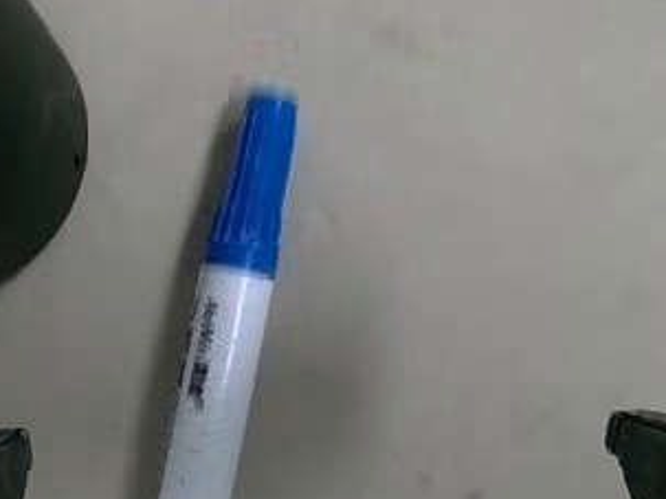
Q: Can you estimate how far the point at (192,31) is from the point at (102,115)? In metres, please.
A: 0.023m
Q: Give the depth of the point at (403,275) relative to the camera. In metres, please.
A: 0.160m
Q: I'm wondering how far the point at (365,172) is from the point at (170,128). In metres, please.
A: 0.037m
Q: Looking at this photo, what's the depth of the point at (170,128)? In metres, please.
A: 0.162m
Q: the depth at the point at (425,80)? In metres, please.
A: 0.164m
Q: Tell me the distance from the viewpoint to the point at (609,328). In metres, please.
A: 0.160m
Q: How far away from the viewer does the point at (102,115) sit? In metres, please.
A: 0.162m
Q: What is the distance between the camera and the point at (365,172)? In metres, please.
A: 0.162m
